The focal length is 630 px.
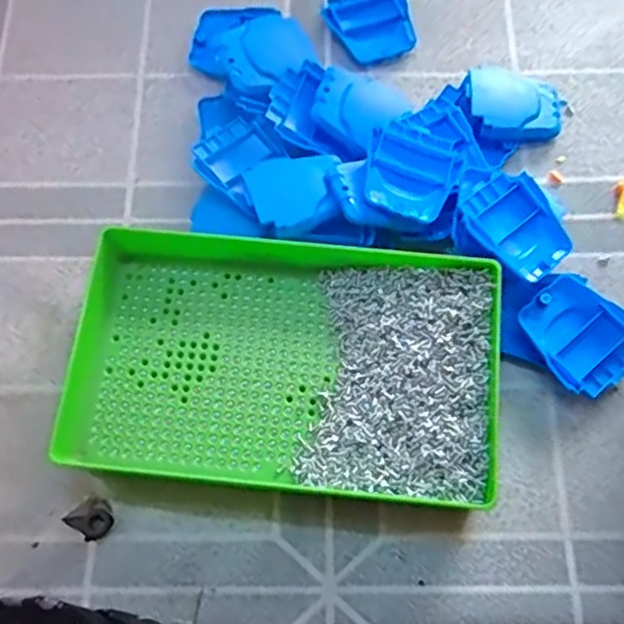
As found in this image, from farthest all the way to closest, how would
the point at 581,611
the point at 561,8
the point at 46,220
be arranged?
the point at 561,8 → the point at 46,220 → the point at 581,611

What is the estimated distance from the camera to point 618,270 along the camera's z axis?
40.5 cm

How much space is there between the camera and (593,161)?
0.43 metres

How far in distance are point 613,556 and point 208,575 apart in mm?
226

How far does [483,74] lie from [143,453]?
33.4 cm

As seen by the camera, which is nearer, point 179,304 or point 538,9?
point 179,304

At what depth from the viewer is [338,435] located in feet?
1.17

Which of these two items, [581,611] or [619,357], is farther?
[619,357]

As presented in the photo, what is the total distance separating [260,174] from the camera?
0.41 m

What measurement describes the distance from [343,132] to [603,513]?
11.26 inches

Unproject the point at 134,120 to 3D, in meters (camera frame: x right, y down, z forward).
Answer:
(-0.125, -0.134, 0.458)

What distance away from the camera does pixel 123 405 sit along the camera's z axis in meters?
0.37

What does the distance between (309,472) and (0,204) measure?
0.28 meters

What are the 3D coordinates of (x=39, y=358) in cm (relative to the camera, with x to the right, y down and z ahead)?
(-16.9, 3.0, 39.4)

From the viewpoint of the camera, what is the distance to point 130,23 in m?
0.49

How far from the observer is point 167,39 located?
1.574ft

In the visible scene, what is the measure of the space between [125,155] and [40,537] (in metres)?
0.26

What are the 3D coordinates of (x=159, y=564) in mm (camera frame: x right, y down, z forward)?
(-86, 142, 345)

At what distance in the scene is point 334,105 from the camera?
1.420ft

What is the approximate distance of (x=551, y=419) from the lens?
374 mm

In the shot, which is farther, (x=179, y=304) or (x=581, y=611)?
(x=179, y=304)

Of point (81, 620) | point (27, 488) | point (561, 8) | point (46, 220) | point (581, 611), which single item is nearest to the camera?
point (81, 620)

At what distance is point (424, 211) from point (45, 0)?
0.33m
